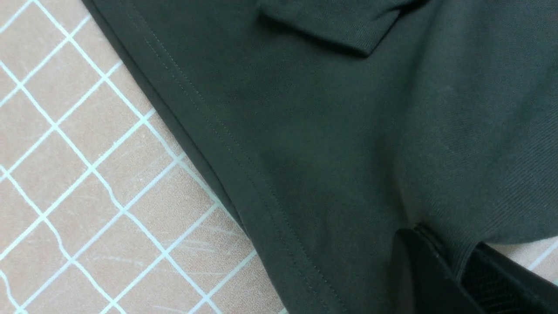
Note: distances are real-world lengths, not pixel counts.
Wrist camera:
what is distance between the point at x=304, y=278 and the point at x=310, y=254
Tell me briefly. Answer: About 13 mm, straight-line.
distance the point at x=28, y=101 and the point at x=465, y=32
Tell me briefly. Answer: Looks like 275 mm.
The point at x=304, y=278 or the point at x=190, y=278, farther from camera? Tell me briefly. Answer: The point at x=190, y=278 is farther.
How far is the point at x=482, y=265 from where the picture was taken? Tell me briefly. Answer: Roughly 92 mm from the viewpoint.
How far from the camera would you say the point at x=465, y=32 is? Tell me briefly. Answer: It's 191 mm away.
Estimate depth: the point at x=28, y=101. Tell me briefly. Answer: About 271 mm.
